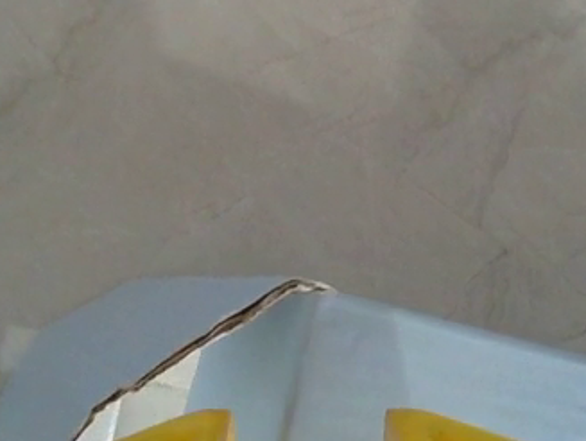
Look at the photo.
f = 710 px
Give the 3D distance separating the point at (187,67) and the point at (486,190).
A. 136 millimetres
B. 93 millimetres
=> A. 136 millimetres
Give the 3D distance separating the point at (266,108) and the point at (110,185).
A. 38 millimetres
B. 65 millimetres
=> B. 65 millimetres
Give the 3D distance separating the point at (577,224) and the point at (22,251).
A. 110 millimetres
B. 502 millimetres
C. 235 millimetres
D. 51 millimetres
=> C. 235 millimetres
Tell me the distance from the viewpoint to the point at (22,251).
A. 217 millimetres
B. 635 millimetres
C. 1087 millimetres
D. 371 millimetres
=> A. 217 millimetres
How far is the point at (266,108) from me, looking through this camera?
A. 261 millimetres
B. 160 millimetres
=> A. 261 millimetres
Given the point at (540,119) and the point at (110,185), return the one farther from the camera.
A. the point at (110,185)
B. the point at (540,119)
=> B. the point at (540,119)
